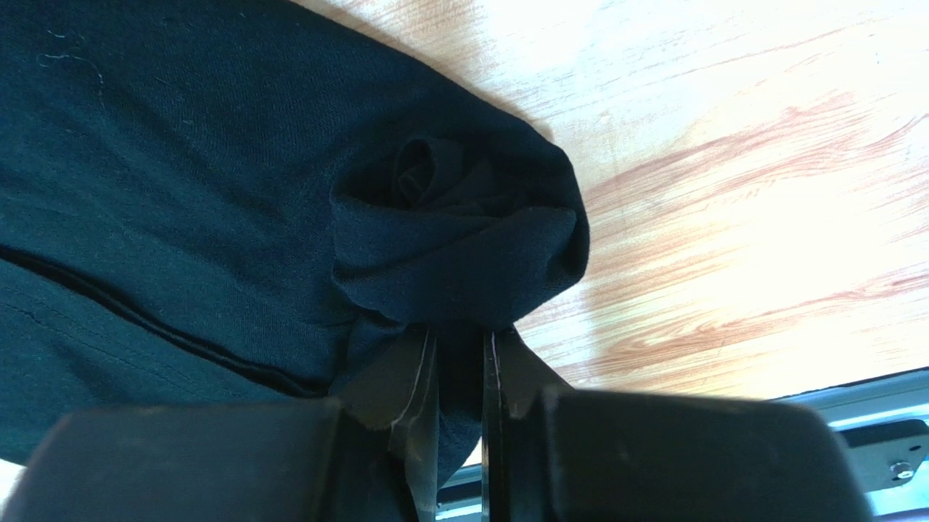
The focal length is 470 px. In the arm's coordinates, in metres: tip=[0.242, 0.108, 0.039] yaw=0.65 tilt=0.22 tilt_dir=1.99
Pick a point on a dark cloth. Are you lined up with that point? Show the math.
Dark cloth: pixel (276, 201)
Where the gripper would land: (454, 270)
Offset right in the picture ≈ -0.054 m
Offset up in the picture ≈ 0.033 m
Picture right, in the arm's axes = (cos(yaw), sin(yaw)) = (cos(0.65), sin(0.65)) = (0.796, 0.605)
Picture up, in the arm's axes = (-sin(yaw), cos(yaw)) = (-0.605, 0.796)
Move = offset right × picture right + offset up × picture up = -0.054 × (0.796, 0.605) + 0.033 × (-0.605, 0.796) = (-0.063, -0.006) m
Target = tip + move = (0.242, 0.108) + (-0.063, -0.006) = (0.179, 0.102) m
Distance to move = √((-0.063)² + (-0.006)²) = 0.063 m
Lined up (within 0.02 m)? 0.063 ≥ 0.02, so no
